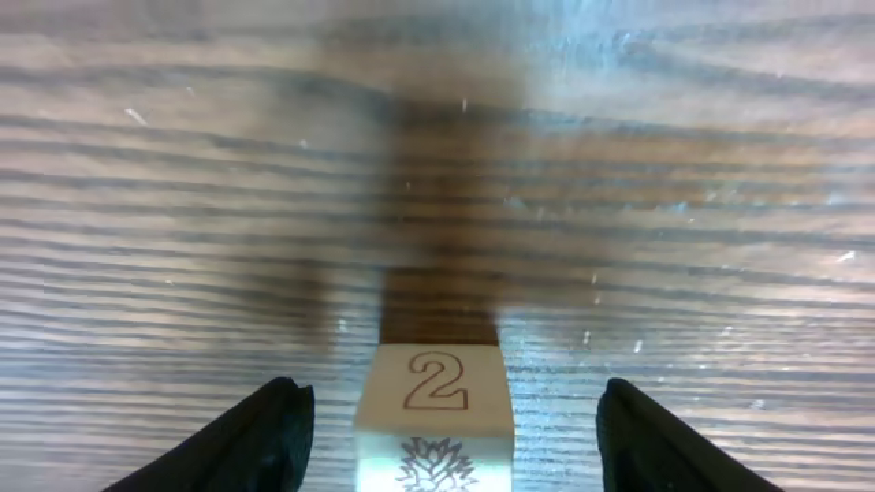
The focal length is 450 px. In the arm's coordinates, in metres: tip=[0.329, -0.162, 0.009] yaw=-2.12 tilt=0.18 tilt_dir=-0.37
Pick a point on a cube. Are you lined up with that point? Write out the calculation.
Cube: pixel (435, 412)
Spot straight below the gripper: (434, 404)
Gap right in the picture ≈ 0.000 m
Gap up in the picture ≈ 0.005 m
Picture right, in the arm's axes = (cos(yaw), sin(yaw)) = (cos(-2.12), sin(-2.12)) = (-0.522, -0.853)
Picture up, in the arm's axes = (-sin(yaw), cos(yaw)) = (0.853, -0.522)
Move = gap right * picture right + gap up * picture up = 0.000 * (-0.522, -0.853) + 0.005 * (0.853, -0.522) = (0.004, -0.003) m
Goal = tip + move = (0.329, -0.162) + (0.004, -0.003) = (0.333, -0.165) m
Length of the move = sqrt(0.004^2 + (-0.003)^2) = 0.005 m
Lined up (within 0.02 m)? 0.005 < 0.02, so yes
